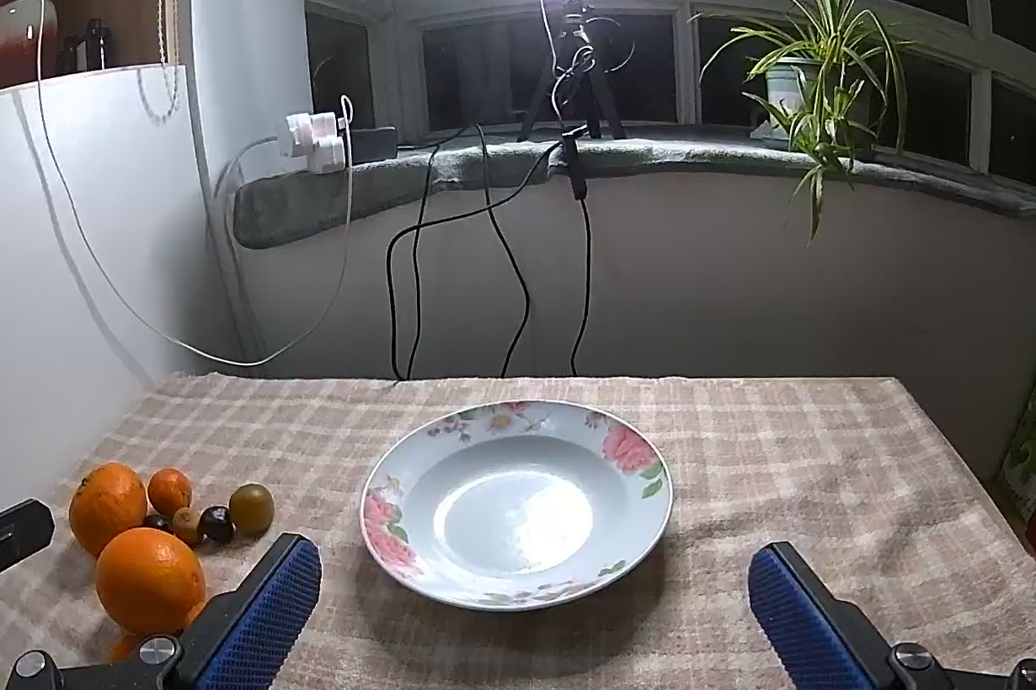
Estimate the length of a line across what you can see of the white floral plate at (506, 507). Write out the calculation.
Physical span ≈ 17.7 cm
Edge pixels: (361, 523), (672, 489)
Apparent span = √((672 − 361)² + (523 − 489)²) = 313 px
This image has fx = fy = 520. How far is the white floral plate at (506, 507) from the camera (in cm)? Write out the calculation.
Depth = focal length × physical span / apparent span = 520 × 17.7 / 313 = 29.4 cm
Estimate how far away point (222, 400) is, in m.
0.473
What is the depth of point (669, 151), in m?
0.479
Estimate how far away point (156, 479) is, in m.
0.315
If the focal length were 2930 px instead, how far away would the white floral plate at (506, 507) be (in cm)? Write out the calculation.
Depth = focal length × physical span / apparent span = 2930 × 17.7 / 313 = 165.7 cm
